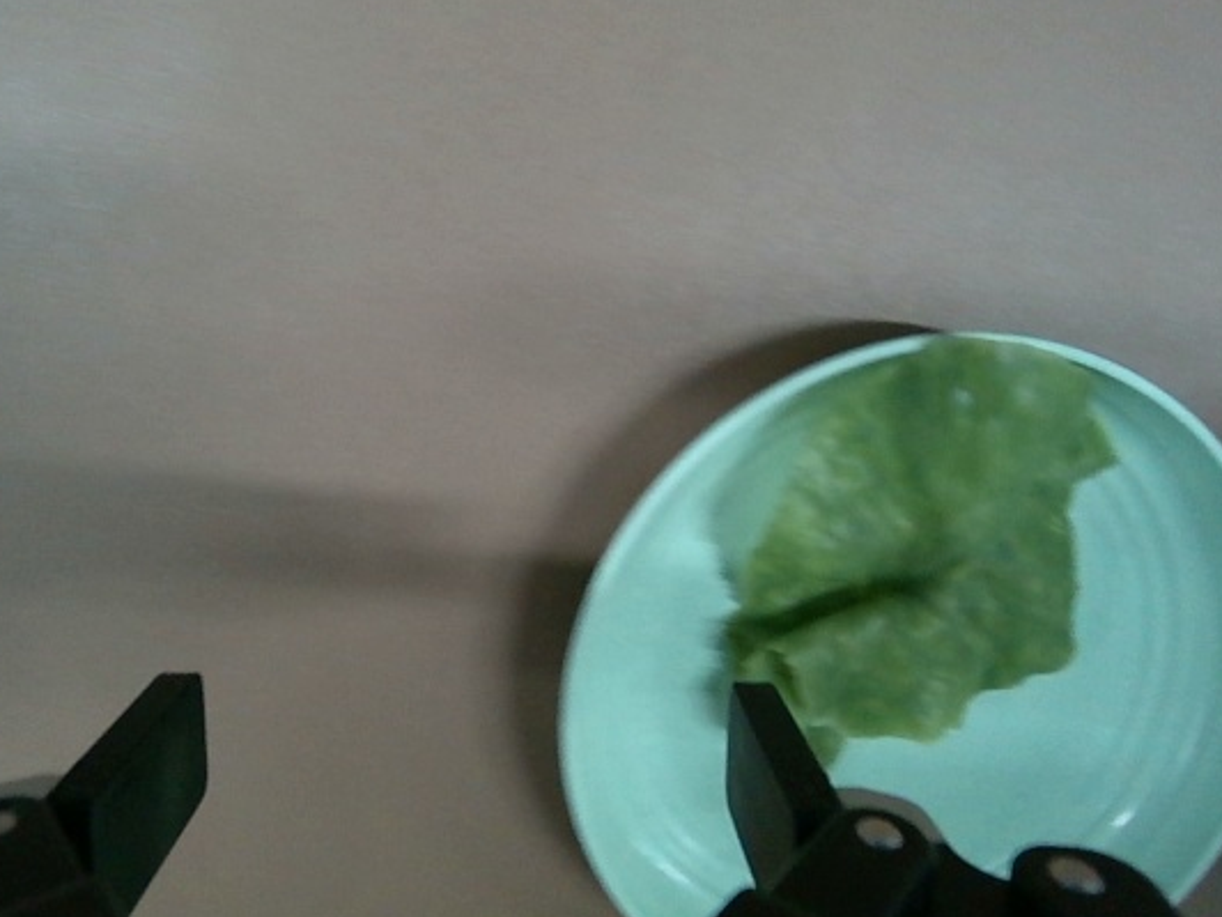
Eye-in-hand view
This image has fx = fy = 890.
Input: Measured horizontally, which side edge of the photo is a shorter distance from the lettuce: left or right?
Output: Right
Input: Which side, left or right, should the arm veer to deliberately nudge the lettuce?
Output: Right
